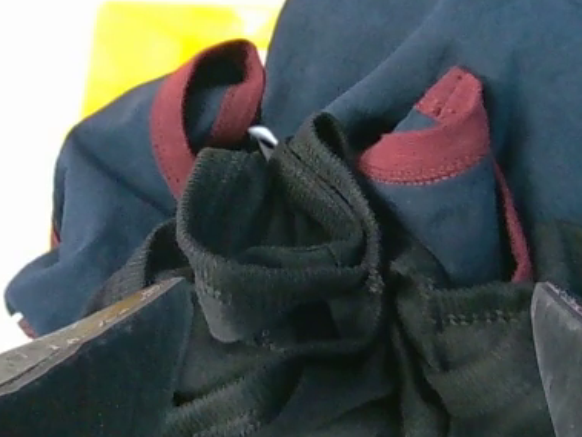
[request] Estimate how far from the lens pixel (519, 174) is. (Unit: millimeters) Use a full sentence.
[reply] The camera sees pixel (519, 174) at a depth of 183 mm.
[request] Work out how far pixel (542, 74) is from the camera's viewpoint. (Unit: millimeters) Use a full sentence.
[reply] Pixel (542, 74) is at a depth of 173 mm.
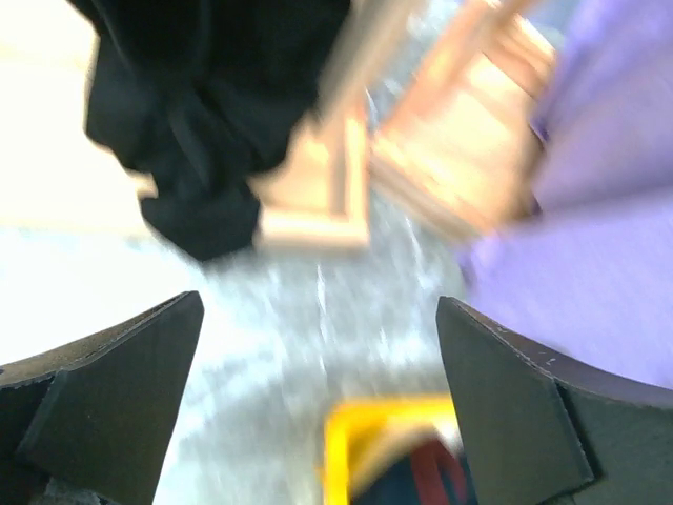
[request] Estimate how far from the lens pixel (308, 246) is. (Unit: millimeters) Use a full sentence.
[reply] The camera sees pixel (308, 246) at a depth of 318 mm.
[request] Work out how far pixel (656, 48) is from the camera's viewpoint. (Unit: millimeters) Use a full sentence.
[reply] Pixel (656, 48) is at a depth of 292 mm.
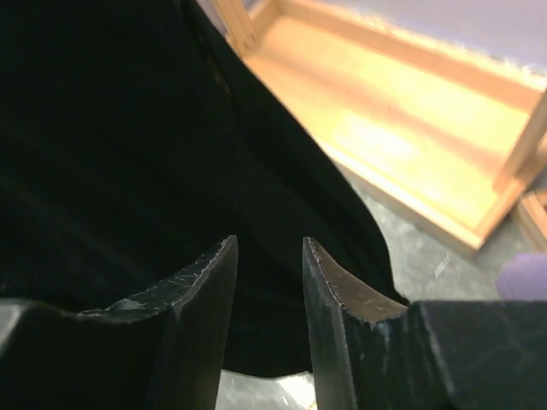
[request] Estimate how far from the lens pixel (411, 15) is. (Unit: millimeters) Use a full sentence.
[reply] The camera sees pixel (411, 15) at a depth of 574 mm.
[request] Work out how far pixel (465, 27) is from the camera's viewpoint. (Unit: millimeters) Use a full sentence.
[reply] Pixel (465, 27) is at a depth of 524 mm.
